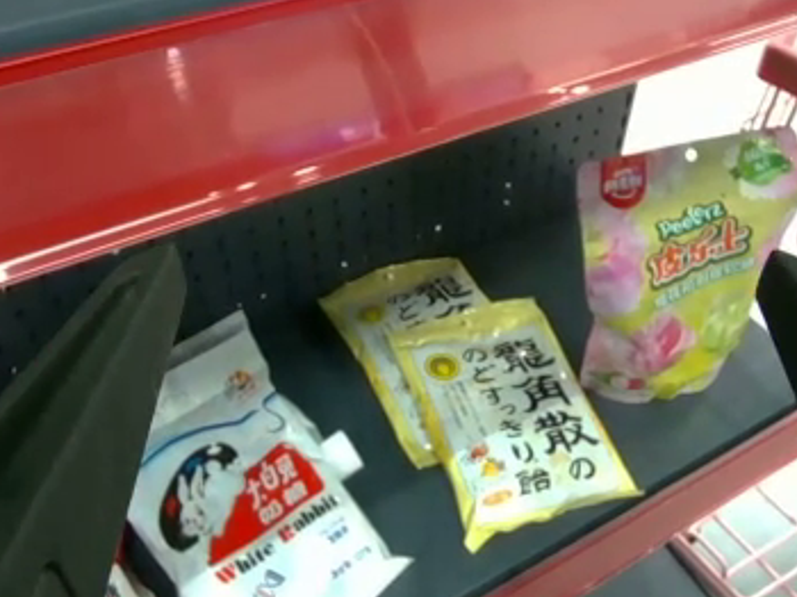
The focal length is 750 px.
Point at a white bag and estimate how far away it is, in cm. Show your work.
Pixel: (251, 525)
Endpoints: (160, 561), (324, 451)
Apparent size = √((324 − 160)² + (561 − 451)²) = 197 px
Actual size ≈ 12.2 cm
Distance from the camera = focal length × actual size ÷ apparent size = 750 × 12.2 ÷ 197 = 46.4 cm
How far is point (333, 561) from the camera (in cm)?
47.5
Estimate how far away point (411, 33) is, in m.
0.167
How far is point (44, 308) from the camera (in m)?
0.525
